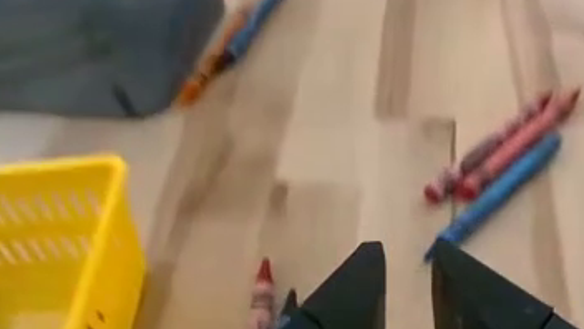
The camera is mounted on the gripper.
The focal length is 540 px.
**Suppose the grey bin at (x=78, y=45) gets bumped leftward in the photo. Does that move it toward the centre?
[1] no
[2] yes**
1

**If the arm reached for the image centre instead of the grey bin at (x=78, y=45), which way would it be off from the grey bin at (x=78, y=45), left or right?
[1] left
[2] right**
2

